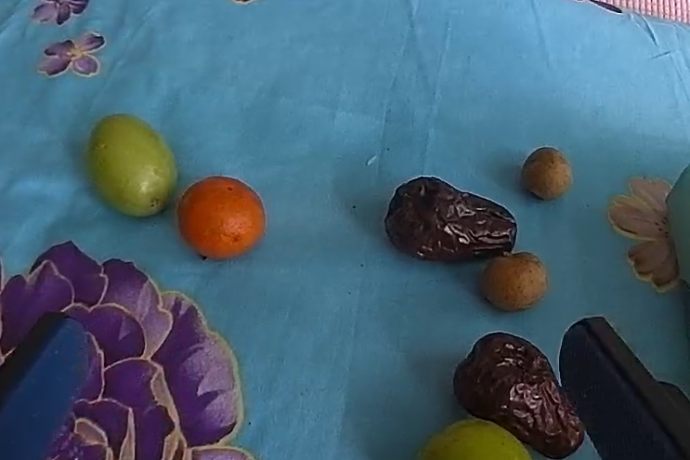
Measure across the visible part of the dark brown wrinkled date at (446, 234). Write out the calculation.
Real size ≈ 3.0 cm
Edge pixels: (436, 260), (465, 192)
Size in the image = sqrt((465 - 436)^2 + (260 - 192)^2) = 74 px
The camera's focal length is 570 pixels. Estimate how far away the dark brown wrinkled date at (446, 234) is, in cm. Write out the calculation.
Depth = focal length * real size / size in the image = 570 * 3.0 / 74 = 23.1 cm
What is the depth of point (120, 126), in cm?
23.8
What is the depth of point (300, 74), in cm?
30.6
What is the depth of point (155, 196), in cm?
23.3
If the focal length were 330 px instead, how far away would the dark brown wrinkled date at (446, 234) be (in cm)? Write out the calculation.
Depth = focal length * real size / size in the image = 330 * 3.0 / 74 = 13.4 cm
